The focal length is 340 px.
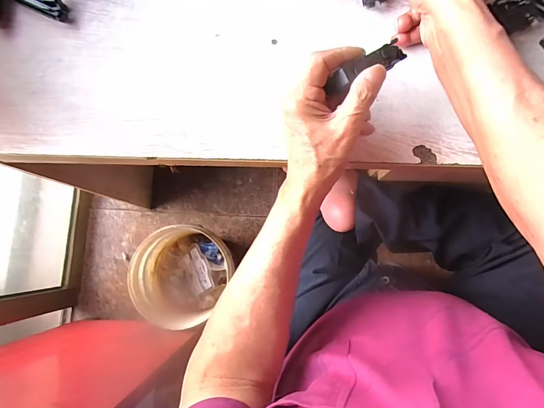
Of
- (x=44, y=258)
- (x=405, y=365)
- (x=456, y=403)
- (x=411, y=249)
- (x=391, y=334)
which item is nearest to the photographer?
(x=456, y=403)

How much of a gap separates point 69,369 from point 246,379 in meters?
1.04

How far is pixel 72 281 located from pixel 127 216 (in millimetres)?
264

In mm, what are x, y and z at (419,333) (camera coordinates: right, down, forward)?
(140, 123, 318)

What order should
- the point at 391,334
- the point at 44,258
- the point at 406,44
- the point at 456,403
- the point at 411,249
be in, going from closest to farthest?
the point at 456,403 < the point at 391,334 < the point at 406,44 < the point at 411,249 < the point at 44,258

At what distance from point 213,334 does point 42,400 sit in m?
1.07

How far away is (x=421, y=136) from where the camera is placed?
0.36m

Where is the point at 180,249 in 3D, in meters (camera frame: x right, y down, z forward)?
(-0.283, 0.142, 1.061)

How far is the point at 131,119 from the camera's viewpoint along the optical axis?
14.89 inches

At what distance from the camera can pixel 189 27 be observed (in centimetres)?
39.4

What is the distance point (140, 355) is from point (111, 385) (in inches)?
5.12

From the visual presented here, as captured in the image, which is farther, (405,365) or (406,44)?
(406,44)

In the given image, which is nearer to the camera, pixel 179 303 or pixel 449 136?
pixel 449 136

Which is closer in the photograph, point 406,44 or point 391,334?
point 391,334

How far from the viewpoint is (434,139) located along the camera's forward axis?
1.193 ft

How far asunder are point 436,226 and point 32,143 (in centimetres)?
55.0

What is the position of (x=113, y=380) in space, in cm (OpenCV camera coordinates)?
(-57.8, 64.6, 125.0)

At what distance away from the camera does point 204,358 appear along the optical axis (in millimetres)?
330

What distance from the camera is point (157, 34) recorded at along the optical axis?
0.39 meters

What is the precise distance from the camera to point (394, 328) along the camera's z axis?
13.45 inches

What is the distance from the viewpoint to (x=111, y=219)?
3.742 ft

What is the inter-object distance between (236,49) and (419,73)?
8.07 inches

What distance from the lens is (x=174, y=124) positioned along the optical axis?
37.8 centimetres
